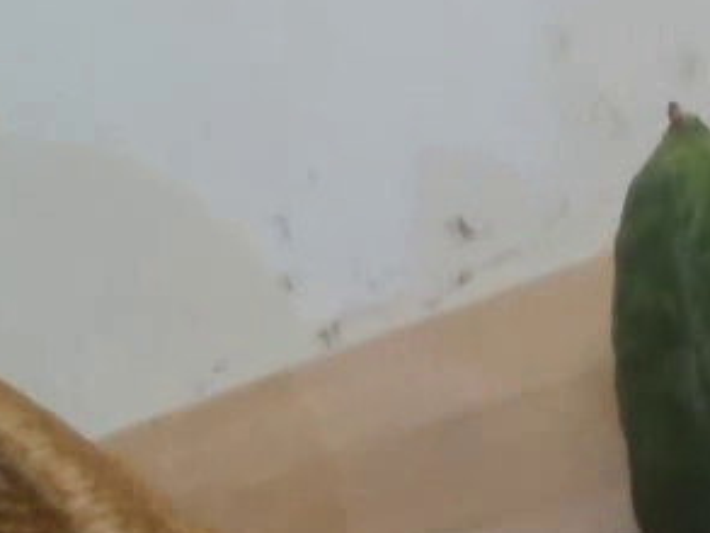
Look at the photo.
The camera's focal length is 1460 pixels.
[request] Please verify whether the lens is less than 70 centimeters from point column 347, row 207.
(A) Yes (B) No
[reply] (A)
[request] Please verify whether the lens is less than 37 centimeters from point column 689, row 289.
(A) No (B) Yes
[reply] (B)
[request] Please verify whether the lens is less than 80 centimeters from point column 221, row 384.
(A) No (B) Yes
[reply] (B)
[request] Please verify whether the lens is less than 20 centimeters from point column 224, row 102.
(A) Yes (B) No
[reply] (B)
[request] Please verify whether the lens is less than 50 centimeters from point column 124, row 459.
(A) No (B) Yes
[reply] (B)
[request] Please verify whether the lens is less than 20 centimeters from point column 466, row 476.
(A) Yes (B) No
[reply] (B)
